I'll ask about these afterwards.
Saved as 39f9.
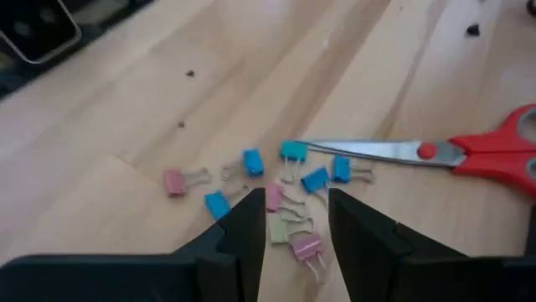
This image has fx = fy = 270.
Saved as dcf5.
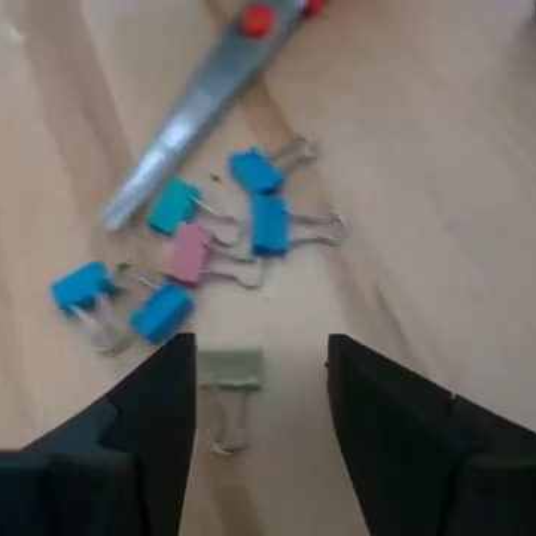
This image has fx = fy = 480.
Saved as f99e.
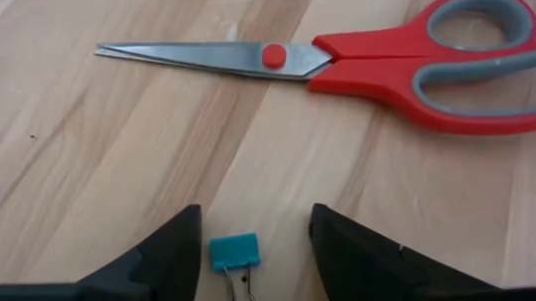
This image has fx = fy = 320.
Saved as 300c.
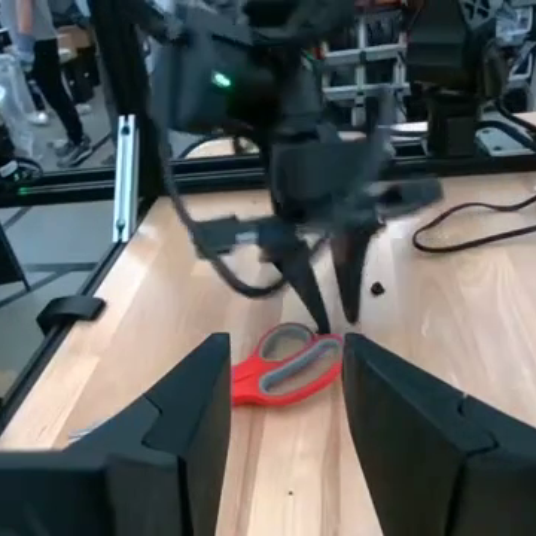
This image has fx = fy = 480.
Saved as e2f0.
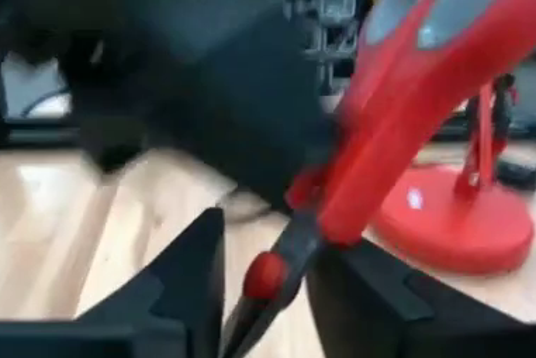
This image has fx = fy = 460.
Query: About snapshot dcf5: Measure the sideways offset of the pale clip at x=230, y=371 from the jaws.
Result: Left 6mm
